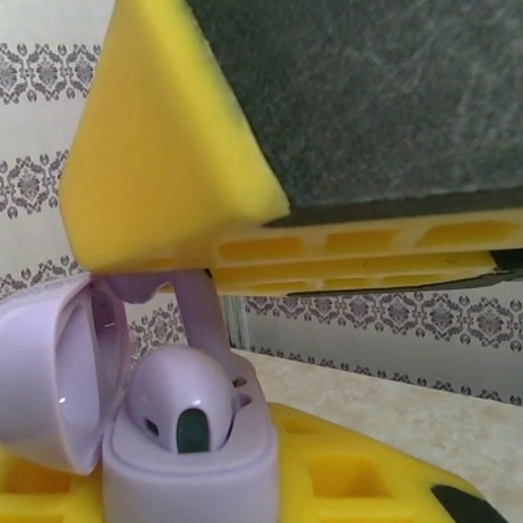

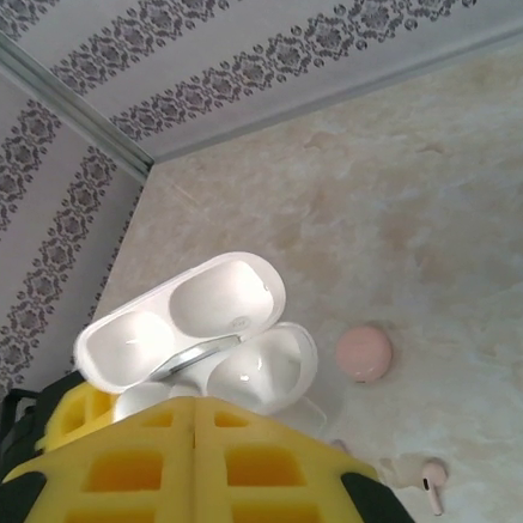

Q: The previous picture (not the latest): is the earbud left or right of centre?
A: Left.
